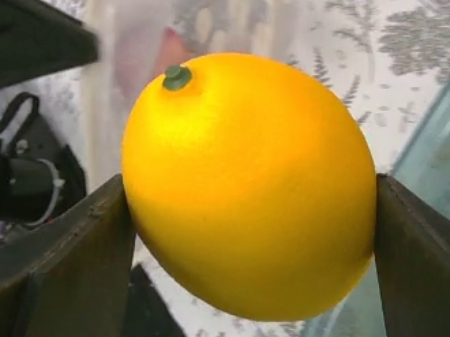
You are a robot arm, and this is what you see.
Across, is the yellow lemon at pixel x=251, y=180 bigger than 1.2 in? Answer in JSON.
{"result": true}
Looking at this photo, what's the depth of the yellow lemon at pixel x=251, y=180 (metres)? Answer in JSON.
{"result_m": 0.11}
